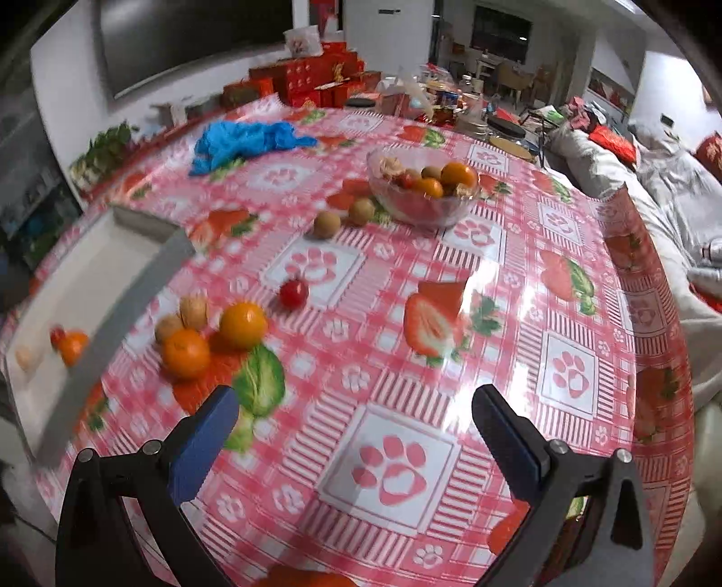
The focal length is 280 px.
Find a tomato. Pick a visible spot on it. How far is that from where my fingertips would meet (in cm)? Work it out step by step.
Where the fingertips would meet: at (356, 385), depth ≈ 12.9 cm
Tomato: at (294, 292), depth ≈ 20.6 cm
Ahead = object depth - fingertip depth = 20.6 - 12.9 = 7.7 cm
Right of the fingertips ≈ -4.6 cm
Down from the fingertips ≈ -4.9 cm
Distance = sqrt(ahead^2 + right^2 + down^2) = sqrt(7.7^2 + (-4.6)^2 + (-4.9)^2) = 10.2 cm
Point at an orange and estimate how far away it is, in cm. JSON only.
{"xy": [186, 353], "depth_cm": 16.3}
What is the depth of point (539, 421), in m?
0.165
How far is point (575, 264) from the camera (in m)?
0.260
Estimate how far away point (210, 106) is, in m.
1.351
